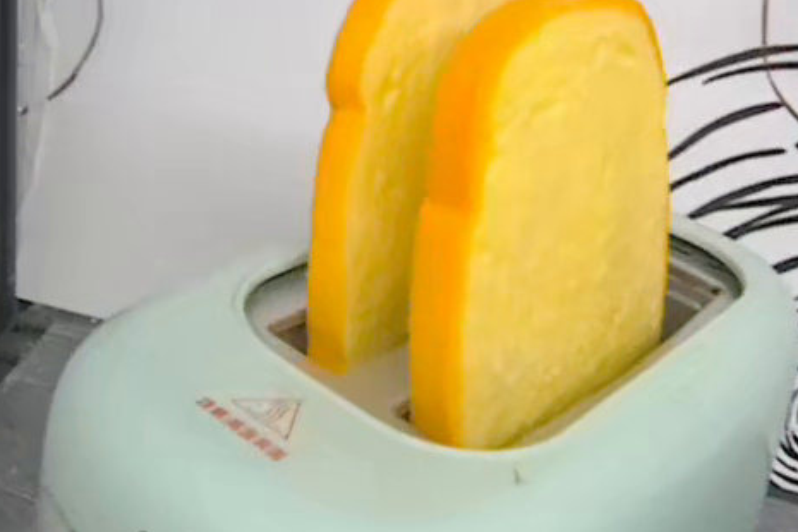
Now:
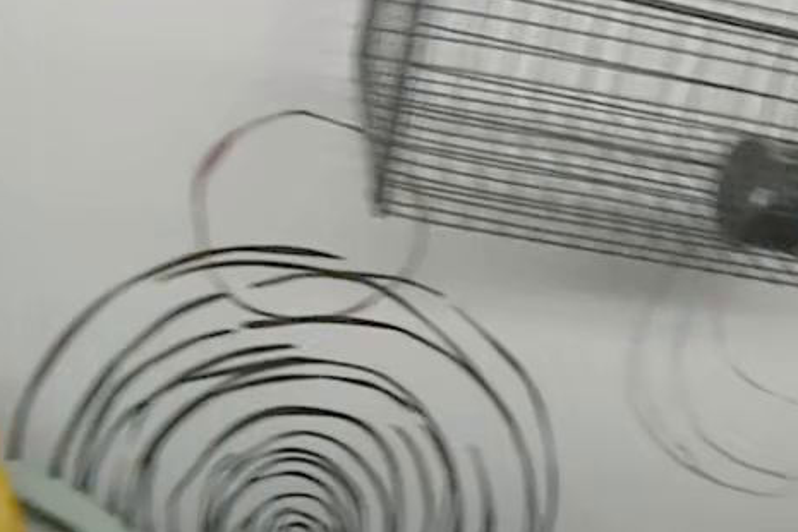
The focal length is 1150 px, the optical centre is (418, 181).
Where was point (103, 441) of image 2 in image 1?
hidden
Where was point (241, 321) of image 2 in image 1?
[794, 140]
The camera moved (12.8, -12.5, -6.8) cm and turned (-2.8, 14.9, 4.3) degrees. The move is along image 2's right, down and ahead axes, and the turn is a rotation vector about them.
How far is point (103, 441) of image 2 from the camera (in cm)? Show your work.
Match in image 1: hidden, so can't triangulate
Depth by eye ≈ 64.5 cm
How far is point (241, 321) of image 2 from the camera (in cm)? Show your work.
Match in image 1: (794, 140)
Lens distortion: small, but non-square pixels can throw off triangulation
Depth by eye ≈ 62.9 cm
